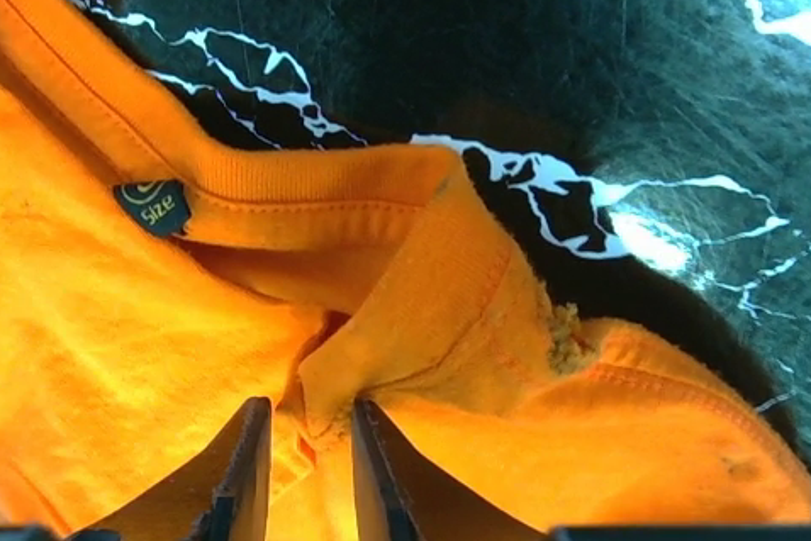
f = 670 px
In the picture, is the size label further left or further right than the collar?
left
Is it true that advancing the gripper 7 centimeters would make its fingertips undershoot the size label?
No
